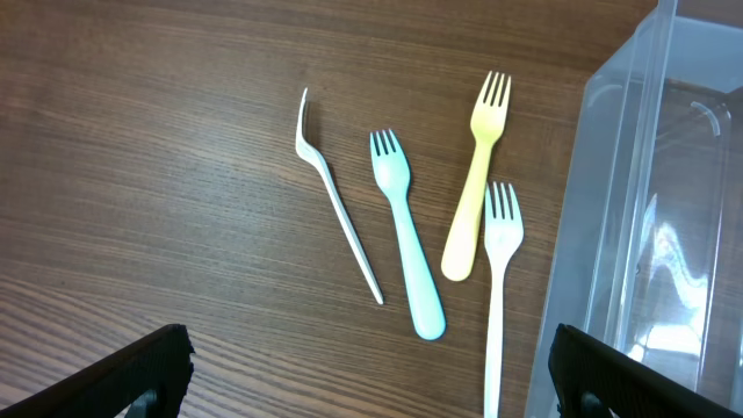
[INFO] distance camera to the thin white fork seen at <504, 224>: 26.6 centimeters
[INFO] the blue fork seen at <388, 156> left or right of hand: Right
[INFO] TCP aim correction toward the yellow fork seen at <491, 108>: Right 9.1 centimeters / up 1.6 centimeters
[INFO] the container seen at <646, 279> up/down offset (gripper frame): Down 9.1 centimeters
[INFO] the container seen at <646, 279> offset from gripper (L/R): Right 19.8 centimeters
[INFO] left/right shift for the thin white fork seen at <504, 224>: Right 9.4 centimeters
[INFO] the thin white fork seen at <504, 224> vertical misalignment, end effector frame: Down 5.4 centimeters
